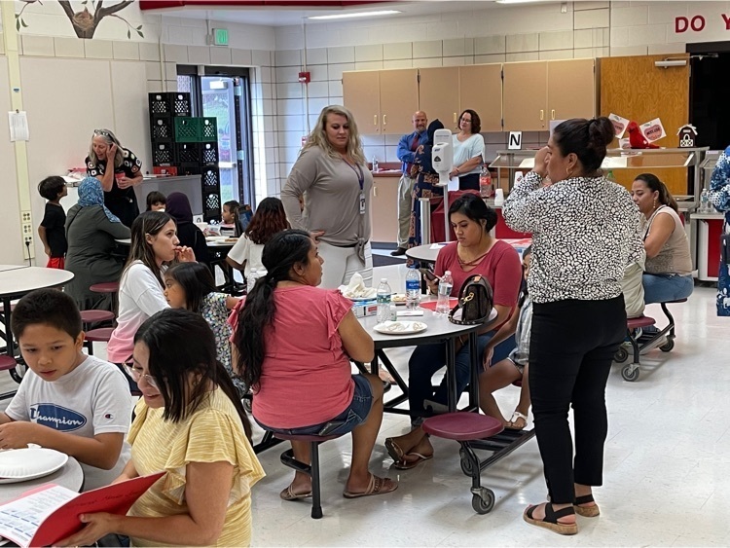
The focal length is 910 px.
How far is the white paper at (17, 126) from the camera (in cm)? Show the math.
Endpoints: (17, 110), (20, 141)
True size: about 31.4 cm
Size in the image = sqrt((20 - 17)^2 + (141 - 110)^2) = 31 px
Depth = focal length * true size / size in the image = 910 * 31.4 / 31 = 921.7 cm
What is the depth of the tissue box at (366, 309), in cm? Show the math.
Endpoints: (352, 308), (377, 308)
True size: about 12.0 cm
Size in the image = 377 - 352 = 25 px
Depth = focal length * true size / size in the image = 910 * 12.0 / 25 = 436.8 cm
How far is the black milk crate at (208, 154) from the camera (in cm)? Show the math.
Endpoints: (209, 142), (209, 166)
True size: about 28.5 cm
Size in the image = 166 - 142 = 24 px
Depth = focal length * true size / size in the image = 910 * 28.5 / 24 = 1080.6 cm
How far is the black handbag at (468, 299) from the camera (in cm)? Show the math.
Endpoints: (471, 276), (471, 325)
True size: about 22.6 cm
Size in the image = 325 - 276 = 49 px
Depth = focal length * true size / size in the image = 910 * 22.6 / 49 = 419.7 cm
